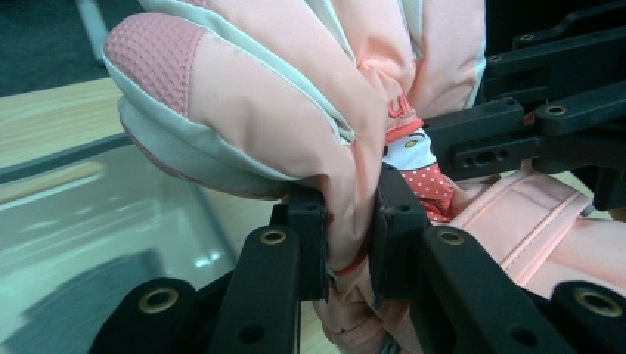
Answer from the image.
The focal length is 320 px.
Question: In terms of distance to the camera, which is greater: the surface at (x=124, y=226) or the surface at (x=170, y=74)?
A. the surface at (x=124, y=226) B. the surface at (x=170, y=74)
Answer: A.

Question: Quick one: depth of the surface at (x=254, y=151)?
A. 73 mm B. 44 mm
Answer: A.

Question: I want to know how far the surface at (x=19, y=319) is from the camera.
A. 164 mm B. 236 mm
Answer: B.

